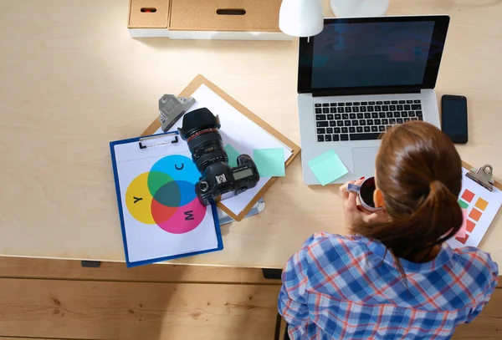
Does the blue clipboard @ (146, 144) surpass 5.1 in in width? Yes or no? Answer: yes
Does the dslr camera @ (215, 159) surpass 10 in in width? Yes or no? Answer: no
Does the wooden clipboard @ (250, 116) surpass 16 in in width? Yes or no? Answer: no
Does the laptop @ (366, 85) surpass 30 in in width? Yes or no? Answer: no
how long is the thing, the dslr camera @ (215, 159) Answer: Estimated 22.0 cm.
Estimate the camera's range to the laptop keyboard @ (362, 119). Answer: It's 175.4 cm away.
